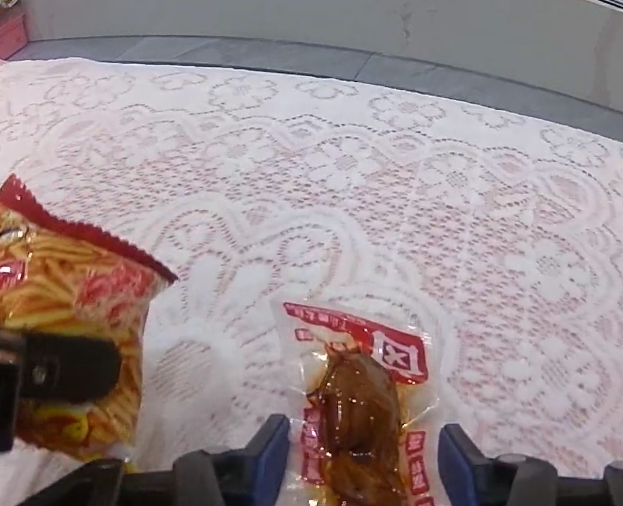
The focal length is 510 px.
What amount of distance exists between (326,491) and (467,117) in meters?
0.33

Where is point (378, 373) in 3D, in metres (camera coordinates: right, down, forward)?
(0.021, 0.037, 0.155)

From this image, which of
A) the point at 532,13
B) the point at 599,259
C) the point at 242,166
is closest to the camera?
the point at 599,259

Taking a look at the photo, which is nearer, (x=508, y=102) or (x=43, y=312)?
(x=43, y=312)

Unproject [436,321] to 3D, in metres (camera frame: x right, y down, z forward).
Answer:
(0.062, 0.034, 0.247)

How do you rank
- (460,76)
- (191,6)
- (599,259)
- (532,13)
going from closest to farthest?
(599,259)
(532,13)
(460,76)
(191,6)

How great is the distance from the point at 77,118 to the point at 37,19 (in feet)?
5.67

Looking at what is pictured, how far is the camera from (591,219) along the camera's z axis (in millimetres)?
300

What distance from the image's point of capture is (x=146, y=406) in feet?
0.71

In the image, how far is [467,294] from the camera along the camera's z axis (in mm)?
258

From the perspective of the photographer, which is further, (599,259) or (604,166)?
(604,166)

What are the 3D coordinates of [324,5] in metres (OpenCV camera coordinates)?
(0.020, -0.711, 1.339)

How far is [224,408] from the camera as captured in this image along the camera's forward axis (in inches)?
8.54

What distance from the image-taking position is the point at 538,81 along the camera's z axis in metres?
1.27

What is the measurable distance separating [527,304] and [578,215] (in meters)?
0.09

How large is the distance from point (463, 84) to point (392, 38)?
0.24 meters

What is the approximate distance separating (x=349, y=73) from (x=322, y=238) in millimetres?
1143

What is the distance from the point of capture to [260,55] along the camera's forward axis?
1.42m

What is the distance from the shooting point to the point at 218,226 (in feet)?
0.99

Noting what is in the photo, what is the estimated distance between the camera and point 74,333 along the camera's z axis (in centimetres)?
14.5

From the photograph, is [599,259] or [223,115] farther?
[223,115]

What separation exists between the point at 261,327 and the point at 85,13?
1.81 meters

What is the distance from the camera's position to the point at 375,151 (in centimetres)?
35.0
